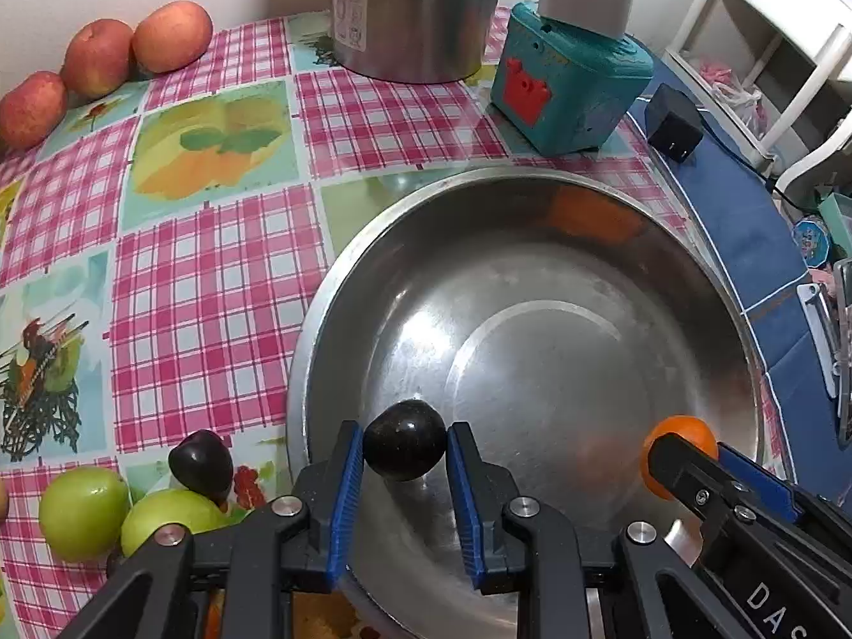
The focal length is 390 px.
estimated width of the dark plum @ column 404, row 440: 3 centimetres
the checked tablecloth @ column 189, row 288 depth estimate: 18 centimetres
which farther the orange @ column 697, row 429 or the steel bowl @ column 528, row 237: the steel bowl
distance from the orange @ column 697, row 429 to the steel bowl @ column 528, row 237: 13 centimetres
